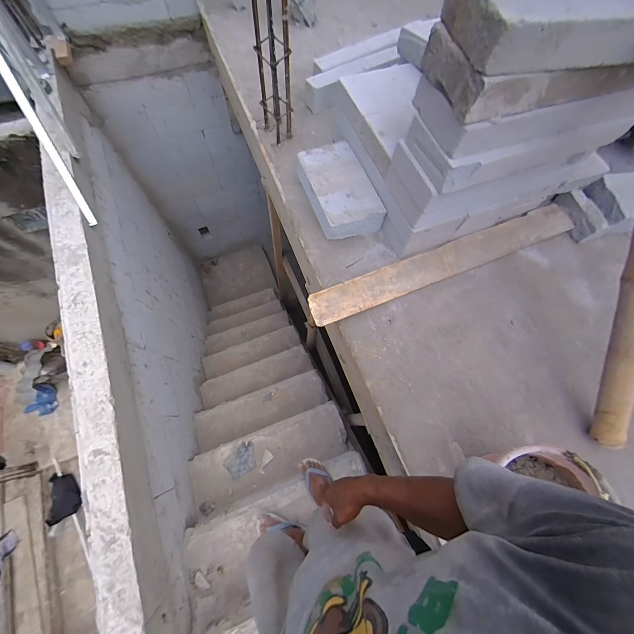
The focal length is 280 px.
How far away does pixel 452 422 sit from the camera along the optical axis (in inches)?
32.81

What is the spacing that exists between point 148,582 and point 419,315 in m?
1.143

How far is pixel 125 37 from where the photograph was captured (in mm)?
1551

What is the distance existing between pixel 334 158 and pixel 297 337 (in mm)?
1635

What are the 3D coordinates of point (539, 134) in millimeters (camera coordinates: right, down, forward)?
(546, -447, 693)

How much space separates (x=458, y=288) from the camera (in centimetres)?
98.2

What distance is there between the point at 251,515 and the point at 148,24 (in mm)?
2593

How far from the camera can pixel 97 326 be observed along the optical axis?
998 millimetres

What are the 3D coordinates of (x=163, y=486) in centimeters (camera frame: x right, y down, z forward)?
(-59.3, 65.7, 109.2)

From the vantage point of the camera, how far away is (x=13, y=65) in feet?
3.495

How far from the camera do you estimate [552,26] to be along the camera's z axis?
47.7 cm

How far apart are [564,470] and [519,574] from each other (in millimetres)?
678

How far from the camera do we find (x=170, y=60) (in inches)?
67.76

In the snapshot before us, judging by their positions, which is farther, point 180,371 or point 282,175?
point 180,371

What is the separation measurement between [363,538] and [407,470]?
31.5cm

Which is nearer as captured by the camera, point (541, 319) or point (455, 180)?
point (455, 180)

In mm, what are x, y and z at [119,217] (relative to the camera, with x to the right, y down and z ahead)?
(-1123, -562, 1602)

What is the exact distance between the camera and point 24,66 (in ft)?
3.569

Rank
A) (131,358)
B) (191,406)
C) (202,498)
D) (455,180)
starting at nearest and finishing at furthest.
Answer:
(455,180) < (131,358) < (202,498) < (191,406)

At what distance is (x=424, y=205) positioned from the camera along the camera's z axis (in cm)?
77.7

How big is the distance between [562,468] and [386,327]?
0.545 m

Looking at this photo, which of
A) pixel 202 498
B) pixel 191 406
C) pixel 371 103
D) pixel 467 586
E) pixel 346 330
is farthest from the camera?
pixel 191 406

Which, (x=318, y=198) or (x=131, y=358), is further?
(x=131, y=358)
